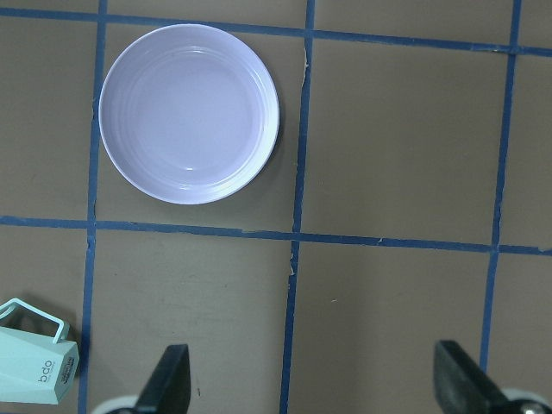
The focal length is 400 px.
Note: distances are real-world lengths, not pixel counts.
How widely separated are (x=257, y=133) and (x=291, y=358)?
10.78 inches

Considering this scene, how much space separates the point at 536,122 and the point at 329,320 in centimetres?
34.5

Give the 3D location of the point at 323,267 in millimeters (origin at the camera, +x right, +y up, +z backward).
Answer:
(55, -72, -483)

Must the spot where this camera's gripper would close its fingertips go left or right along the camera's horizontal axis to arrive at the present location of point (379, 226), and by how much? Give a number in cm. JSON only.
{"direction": "right", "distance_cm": 11.0}

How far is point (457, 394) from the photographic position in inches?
5.02

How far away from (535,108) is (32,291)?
0.64 metres

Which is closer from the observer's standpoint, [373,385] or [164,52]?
[164,52]

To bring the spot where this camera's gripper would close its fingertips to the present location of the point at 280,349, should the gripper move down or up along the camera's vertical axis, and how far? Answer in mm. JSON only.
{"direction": "down", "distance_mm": 114}

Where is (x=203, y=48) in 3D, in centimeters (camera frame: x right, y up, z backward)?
(-8.6, 18.5, -46.2)

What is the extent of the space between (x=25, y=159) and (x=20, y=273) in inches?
5.34

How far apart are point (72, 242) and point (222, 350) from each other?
0.22 metres

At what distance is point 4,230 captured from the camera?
0.47 meters

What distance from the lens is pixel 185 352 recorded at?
145mm

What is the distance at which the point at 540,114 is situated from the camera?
0.48m

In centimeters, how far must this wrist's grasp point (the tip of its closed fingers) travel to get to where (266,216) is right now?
32.4

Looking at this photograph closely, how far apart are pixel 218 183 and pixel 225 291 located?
0.13 m

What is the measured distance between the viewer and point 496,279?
487mm

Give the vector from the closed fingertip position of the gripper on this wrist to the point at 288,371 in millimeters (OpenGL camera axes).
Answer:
(0, -141, -326)

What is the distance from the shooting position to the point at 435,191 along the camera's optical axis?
1.579 ft

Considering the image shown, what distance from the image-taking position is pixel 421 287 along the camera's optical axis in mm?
486

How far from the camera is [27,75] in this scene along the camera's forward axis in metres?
0.47

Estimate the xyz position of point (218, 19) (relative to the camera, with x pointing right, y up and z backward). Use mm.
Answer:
(-70, 223, -471)

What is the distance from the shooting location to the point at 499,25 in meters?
0.48
